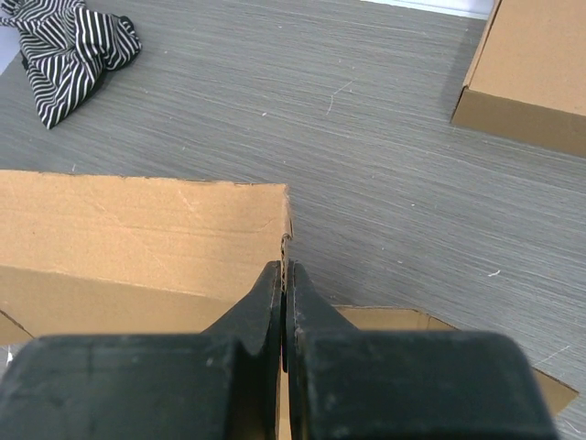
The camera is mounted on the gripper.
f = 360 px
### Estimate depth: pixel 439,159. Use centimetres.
~39.2 centimetres

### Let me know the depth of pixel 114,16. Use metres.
~0.496 metres

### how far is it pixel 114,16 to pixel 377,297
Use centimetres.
~51.0 centimetres

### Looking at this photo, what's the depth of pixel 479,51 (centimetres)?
~35.9 centimetres

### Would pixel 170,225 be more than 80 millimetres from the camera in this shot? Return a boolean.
true

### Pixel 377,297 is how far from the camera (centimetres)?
~35.6 centimetres

